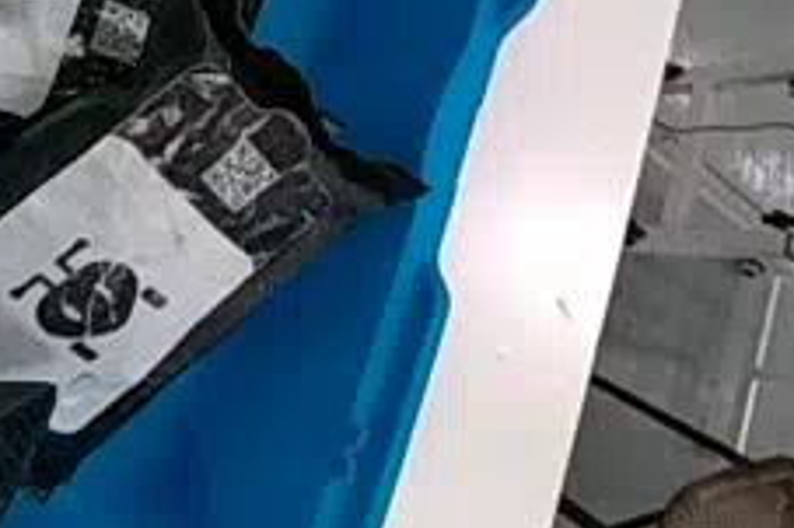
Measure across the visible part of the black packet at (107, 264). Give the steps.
Physical size ≈ 6.5 cm
Endpoints: (14, 149), (188, 364)
Size in pixels = √((188 − 14)² + (364 − 149)²) = 277 px
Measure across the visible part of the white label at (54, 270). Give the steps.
Physical size ≈ 5.0 cm
Endpoints: (3, 218), (149, 368)
Size in pixels = √((149 − 3)² + (368 − 218)²) = 209 px
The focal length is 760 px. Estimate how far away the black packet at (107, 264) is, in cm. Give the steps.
Distance = focal length × physical size ÷ size in pixels = 760 × 6.5 ÷ 277 = 17.8 cm
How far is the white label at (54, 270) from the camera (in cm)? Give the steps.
Distance = focal length × physical size ÷ size in pixels = 760 × 5.0 ÷ 209 = 18.2 cm
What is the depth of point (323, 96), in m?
0.252
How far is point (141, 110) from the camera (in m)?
0.165
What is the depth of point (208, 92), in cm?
16.8
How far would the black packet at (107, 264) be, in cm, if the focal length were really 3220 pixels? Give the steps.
Distance = focal length × physical size ÷ size in pixels = 3220 × 6.5 ÷ 277 = 75.6 cm
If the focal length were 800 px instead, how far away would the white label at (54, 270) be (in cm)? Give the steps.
Distance = focal length × physical size ÷ size in pixels = 800 × 5.0 ÷ 209 = 19.1 cm
